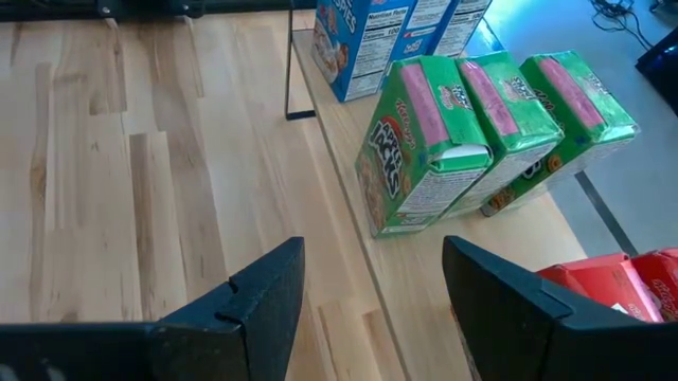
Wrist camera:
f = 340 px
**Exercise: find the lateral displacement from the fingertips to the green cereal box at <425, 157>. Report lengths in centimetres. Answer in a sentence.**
The side-to-side move that centers the gripper on the green cereal box at <425, 157> is 3 centimetres right.

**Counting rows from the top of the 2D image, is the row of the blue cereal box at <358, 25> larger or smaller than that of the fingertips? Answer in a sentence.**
The row number is smaller for the blue cereal box at <358, 25>.

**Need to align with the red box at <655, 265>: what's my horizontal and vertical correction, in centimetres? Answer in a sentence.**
For the TCP to aim directly at the red box at <655, 265>, the required in-plane correction is 15 centimetres right and 4 centimetres down.

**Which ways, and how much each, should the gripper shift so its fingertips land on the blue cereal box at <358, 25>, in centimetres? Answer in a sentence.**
The end effector reaches the blue cereal box at <358, 25> with its fingertips after moving 0 centimetres left, 8 centimetres up and 19 centimetres forward.

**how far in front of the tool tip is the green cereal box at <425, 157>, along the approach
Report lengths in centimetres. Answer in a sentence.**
Moving straight along its axis, the tool tip reaches the level of the green cereal box at <425, 157> after 8 centimetres.

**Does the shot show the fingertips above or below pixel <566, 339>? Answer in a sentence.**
The fingertips appear above pixel <566, 339> in the shot.

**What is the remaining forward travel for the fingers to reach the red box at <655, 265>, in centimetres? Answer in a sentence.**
Looking down the gripper's axis, the fingertips are behind the red box at <655, 265> by 6 centimetres.

